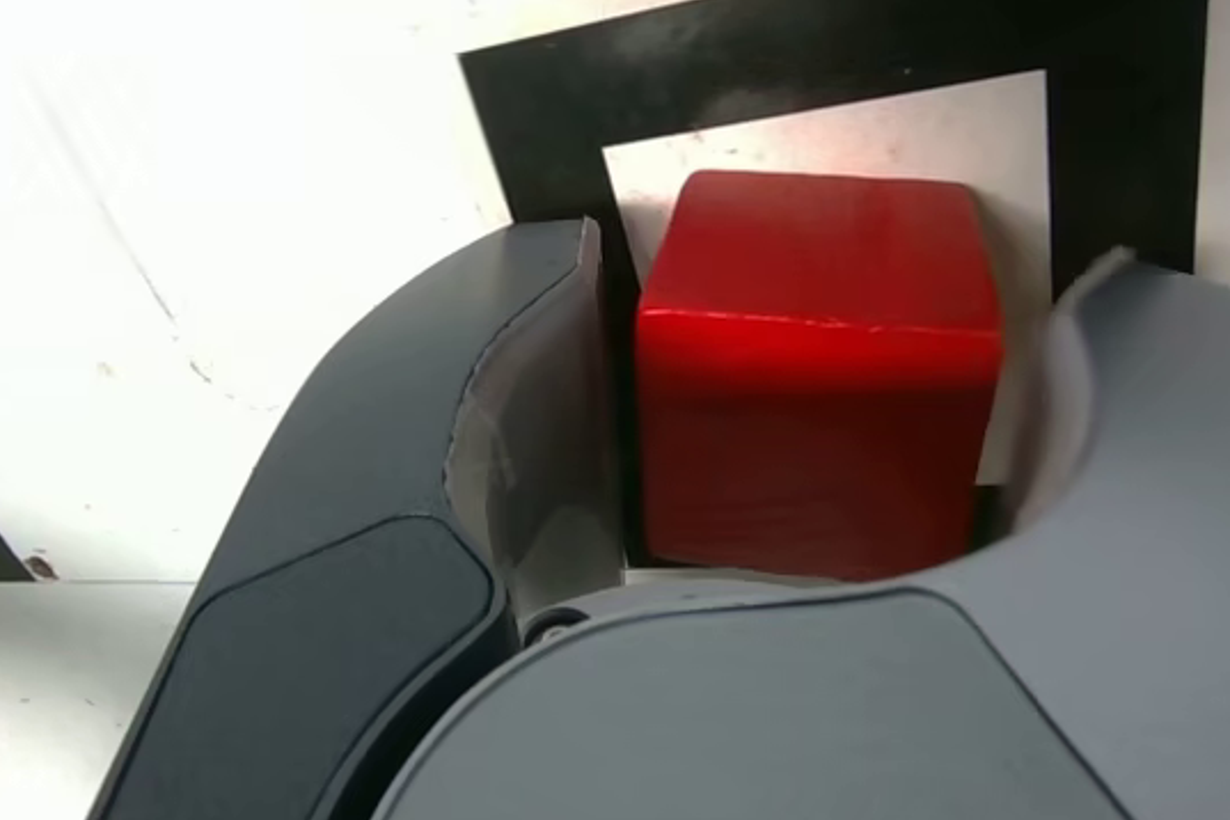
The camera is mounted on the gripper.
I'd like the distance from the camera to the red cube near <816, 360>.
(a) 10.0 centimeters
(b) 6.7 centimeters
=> (a)
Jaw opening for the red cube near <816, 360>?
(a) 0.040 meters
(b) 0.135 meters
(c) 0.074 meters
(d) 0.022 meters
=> (a)
